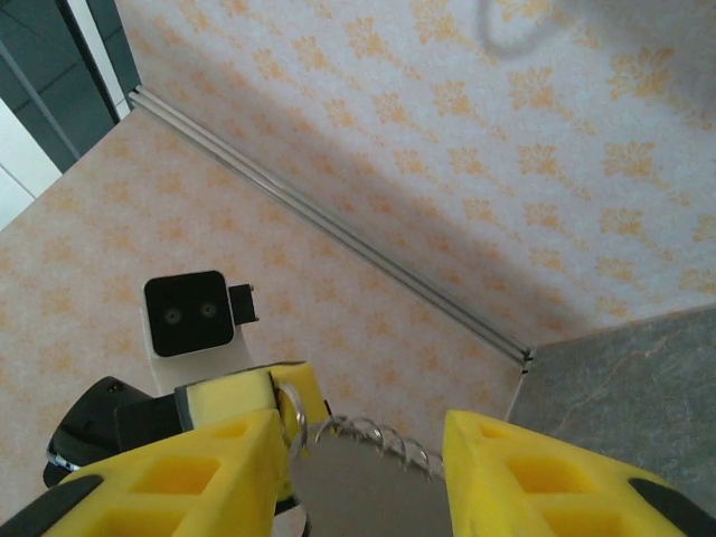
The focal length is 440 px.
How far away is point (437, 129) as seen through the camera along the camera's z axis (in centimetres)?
55.2

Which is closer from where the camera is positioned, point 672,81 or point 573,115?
point 672,81

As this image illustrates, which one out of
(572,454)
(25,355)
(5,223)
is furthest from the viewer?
(5,223)

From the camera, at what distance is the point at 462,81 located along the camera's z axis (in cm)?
47.6

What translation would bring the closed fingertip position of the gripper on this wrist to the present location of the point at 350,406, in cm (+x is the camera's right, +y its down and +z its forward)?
(-2.2, 22.7, 71.5)

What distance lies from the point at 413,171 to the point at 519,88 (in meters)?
0.22

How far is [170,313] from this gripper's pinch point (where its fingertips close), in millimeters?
164

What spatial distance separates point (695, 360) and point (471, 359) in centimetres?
43.1

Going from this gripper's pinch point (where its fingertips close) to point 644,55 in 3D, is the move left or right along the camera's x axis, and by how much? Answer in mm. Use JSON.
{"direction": "right", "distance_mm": 236}

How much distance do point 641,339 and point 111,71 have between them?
2.81 m

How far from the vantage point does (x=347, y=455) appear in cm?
15.7

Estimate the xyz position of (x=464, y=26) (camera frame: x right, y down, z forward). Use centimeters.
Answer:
(10.0, -23.3, 42.4)

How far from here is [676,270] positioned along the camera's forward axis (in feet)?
1.74

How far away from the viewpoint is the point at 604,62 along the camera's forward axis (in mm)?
383

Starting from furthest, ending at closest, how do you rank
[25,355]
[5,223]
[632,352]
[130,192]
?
[5,223] > [130,192] > [25,355] > [632,352]

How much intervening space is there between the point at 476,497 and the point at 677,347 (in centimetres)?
60.7

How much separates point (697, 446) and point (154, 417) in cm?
51.5

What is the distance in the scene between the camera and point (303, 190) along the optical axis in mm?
866

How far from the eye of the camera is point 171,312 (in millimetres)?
224

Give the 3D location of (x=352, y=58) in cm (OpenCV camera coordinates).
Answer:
(-1.2, -25.1, 53.1)

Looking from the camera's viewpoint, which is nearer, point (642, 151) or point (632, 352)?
point (642, 151)

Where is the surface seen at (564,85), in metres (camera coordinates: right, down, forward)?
(0.195, -0.173, 0.420)

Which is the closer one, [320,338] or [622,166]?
[622,166]

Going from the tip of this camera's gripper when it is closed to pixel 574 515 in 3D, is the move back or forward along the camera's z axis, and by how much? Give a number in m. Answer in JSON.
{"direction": "back", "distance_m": 0.036}

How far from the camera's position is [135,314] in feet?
2.50

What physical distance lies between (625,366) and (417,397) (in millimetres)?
374

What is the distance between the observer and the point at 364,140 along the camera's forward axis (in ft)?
2.12
